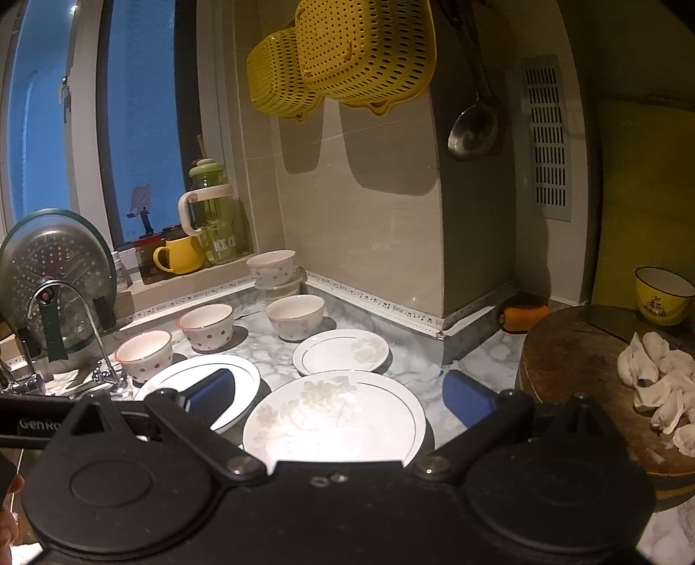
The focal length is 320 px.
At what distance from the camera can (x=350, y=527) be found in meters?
0.042

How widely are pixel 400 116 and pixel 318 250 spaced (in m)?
0.366

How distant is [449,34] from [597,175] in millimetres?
361

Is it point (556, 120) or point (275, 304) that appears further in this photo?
point (275, 304)

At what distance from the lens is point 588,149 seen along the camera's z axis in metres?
0.384

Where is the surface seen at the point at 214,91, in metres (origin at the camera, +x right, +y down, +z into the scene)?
(-0.334, -0.547, 0.695)

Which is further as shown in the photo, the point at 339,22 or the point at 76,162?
the point at 76,162

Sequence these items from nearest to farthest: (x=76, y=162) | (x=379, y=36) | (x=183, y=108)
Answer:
(x=379, y=36) → (x=76, y=162) → (x=183, y=108)

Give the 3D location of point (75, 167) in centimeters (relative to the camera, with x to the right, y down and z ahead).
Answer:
(-64.4, -31.3, 54.7)

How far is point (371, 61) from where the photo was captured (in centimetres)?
30.8

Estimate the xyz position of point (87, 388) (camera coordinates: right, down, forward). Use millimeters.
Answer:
(-526, 195, 505)

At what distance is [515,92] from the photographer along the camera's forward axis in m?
0.444

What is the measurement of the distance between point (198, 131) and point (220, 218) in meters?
0.263

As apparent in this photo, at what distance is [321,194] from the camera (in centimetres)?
62.6

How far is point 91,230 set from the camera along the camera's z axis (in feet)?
1.687

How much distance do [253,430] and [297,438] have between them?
0.179 feet

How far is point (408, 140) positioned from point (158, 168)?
0.634 meters

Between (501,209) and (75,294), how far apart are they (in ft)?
2.849

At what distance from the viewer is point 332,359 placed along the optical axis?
53.2 cm

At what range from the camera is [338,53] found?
0.325 metres

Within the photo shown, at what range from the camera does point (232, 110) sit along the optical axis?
2.242ft

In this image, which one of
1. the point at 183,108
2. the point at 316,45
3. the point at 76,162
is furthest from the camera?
the point at 183,108
